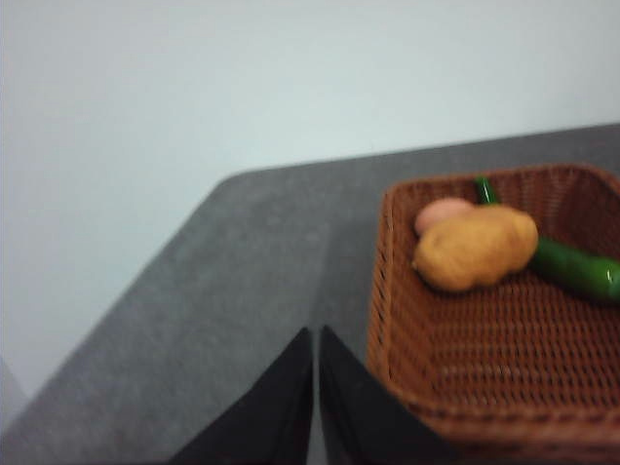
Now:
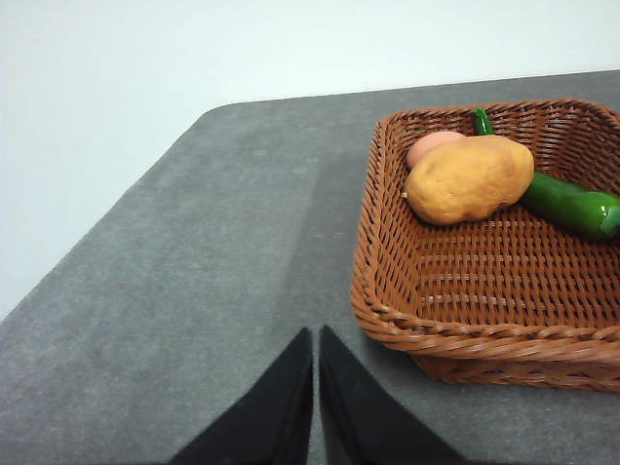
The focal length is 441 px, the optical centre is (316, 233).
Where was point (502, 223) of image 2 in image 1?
[512, 288]
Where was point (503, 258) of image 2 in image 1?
[514, 325]
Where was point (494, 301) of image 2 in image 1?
[508, 372]
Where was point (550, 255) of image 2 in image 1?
[561, 321]
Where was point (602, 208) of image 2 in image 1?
[608, 273]
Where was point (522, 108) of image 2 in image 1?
[522, 174]
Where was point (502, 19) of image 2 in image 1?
[498, 83]
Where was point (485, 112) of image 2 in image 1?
[487, 180]
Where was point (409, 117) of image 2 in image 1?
[415, 187]
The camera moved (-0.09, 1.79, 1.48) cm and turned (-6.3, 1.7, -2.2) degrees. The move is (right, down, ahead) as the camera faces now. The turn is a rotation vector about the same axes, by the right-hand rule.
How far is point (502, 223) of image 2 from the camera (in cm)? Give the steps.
Same point in image 1: (512, 288)
Lens distortion: small
Without the rotation = (512, 288) rotated by (6.3, -1.7, 2.2) degrees = (494, 246)
Disparity in y = 246 - 223 = 23 px
Pixels from centre = 246 - 233 = 13 px
Depth = (focal length * move down - pixels from centre * move ahead) / disparity = (441 * 1.79 - 13 * 1.48) / 23 = (789.39 - 19.24) / 23 = 770.15 / 23 = 33.5 cm
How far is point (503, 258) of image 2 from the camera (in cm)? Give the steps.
Same point in image 1: (514, 325)
Lens distortion: small
Without the rotation = (514, 325) rotated by (6.3, -1.7, 2.2) degrees = (493, 282)
Disparity in y = 282 - 258 = 24 px
Pixels from centre = 282 - 233 = 49 px
Depth = (focal length * move down - pixels from centre * move ahead) / disparity = (441 * 1.79 - 49 * 1.48) / 24 = (789.39 - 72.52) / 24 = 716.87 / 24 = 29.9 cm
